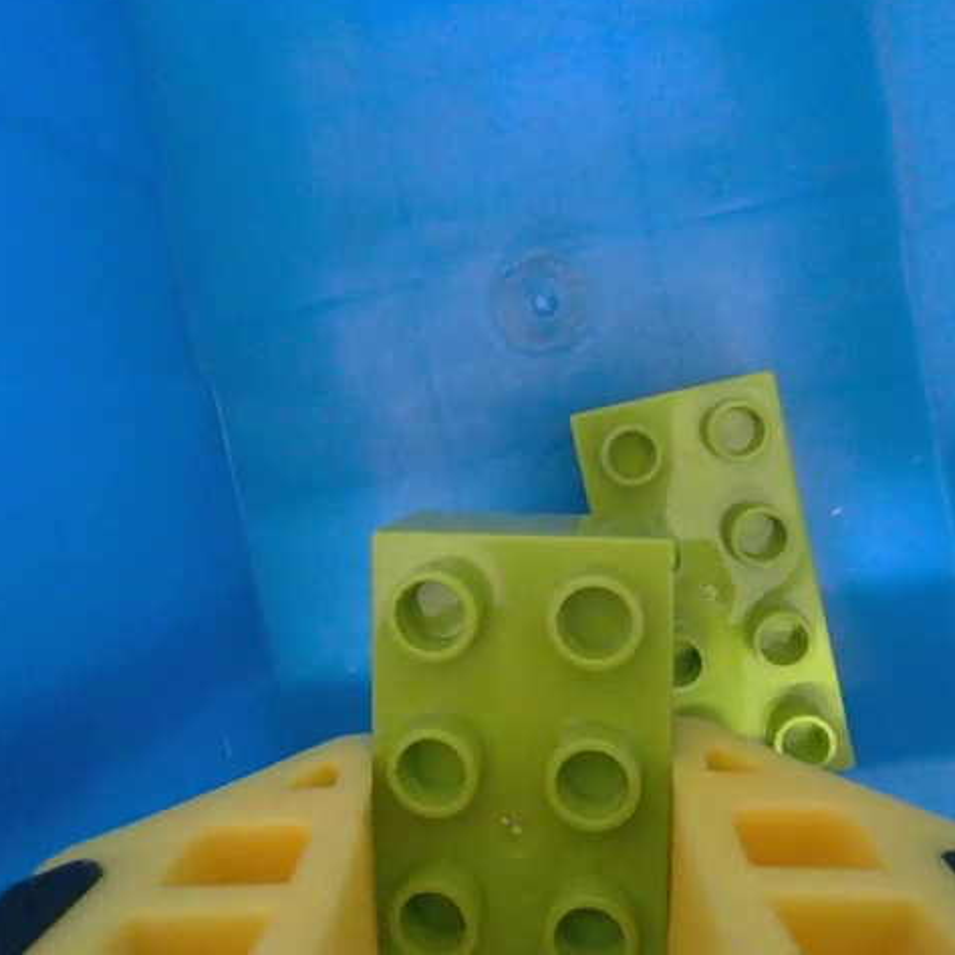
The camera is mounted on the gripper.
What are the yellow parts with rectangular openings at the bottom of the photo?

Gripper fingers

Give the up/down error between the gripper's forward axis and the blue bin at (468,248), measured in the wrist camera view. In meters, please. Round it.

Up 0.05 m

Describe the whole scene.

A gripper with yellow fingers is holding a lime green toy building brick above the inside of a blue plastic bin. A second lime green brick lies on the bin's floor, partly hidden behind the held one. The rest of the bin in view looks empty.

0.05 m forward along the gripper axis — would that still leave it short of the blue bin at (468,248)? Write 1 for yes and 0 for no.

1

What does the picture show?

It shows a yellow-fingered gripper holding a green toy brick over a blue bin that has another green brick in it.

